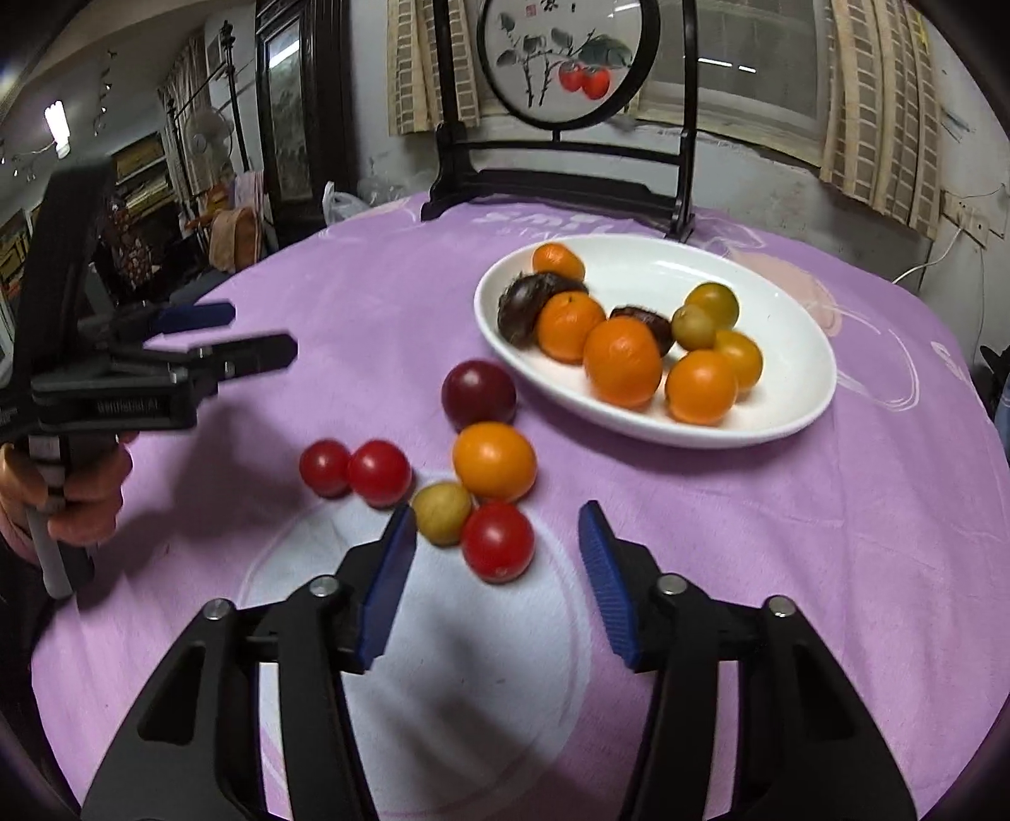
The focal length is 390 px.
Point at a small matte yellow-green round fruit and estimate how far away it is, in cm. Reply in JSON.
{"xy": [443, 506], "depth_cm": 14.9}
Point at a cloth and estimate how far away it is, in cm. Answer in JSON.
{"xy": [499, 705], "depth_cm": 11.0}
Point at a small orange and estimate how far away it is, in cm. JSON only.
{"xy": [622, 360], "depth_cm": 17.6}
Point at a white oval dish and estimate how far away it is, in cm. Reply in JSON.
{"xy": [643, 272], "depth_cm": 31.3}
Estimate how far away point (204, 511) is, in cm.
17.1
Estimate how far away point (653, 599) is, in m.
0.073
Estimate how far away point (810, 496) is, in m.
0.153
